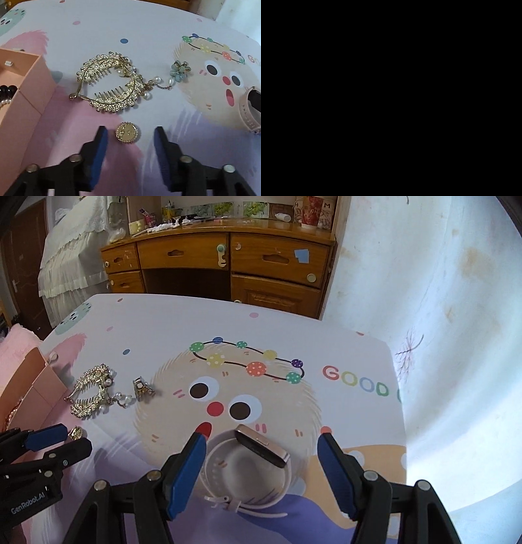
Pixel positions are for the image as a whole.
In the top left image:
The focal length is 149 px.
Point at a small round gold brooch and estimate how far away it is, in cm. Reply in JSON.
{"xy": [127, 132], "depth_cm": 12.7}
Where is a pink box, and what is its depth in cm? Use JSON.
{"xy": [33, 84], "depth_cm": 10.6}
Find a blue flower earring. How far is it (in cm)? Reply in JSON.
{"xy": [180, 70], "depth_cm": 15.9}
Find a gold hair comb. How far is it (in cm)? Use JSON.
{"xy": [110, 84], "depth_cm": 15.4}
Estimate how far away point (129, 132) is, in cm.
12.7
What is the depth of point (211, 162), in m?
0.119
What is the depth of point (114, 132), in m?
0.129
